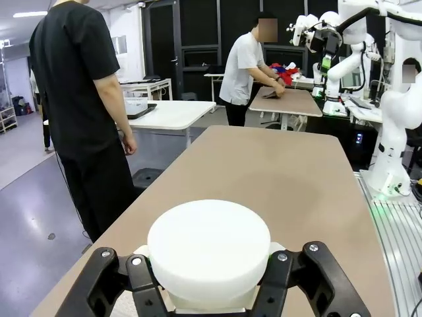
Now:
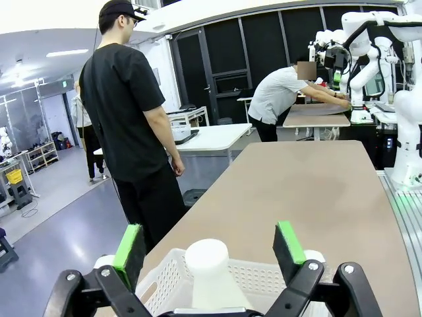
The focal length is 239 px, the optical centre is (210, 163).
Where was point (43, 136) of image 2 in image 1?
[4, 100]
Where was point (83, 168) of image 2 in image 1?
[39, 136]
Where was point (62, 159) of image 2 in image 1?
[21, 125]
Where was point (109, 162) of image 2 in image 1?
[53, 135]
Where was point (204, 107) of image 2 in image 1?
[169, 80]
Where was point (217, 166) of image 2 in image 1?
[177, 145]
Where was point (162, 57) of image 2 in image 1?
[132, 24]
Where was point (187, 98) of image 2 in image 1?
[152, 69]
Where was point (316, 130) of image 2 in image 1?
[284, 116]
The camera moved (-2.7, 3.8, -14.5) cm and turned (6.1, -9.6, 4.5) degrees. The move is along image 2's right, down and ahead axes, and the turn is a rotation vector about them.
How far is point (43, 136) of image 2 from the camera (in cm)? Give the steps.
Same point in image 1: (4, 100)
Lens distortion: too large to triangulate
Depth ≈ 594.0 cm
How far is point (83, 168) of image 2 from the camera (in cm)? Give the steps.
Same point in image 1: (39, 136)
Lens distortion: too large to triangulate
Depth ≈ 481.7 cm
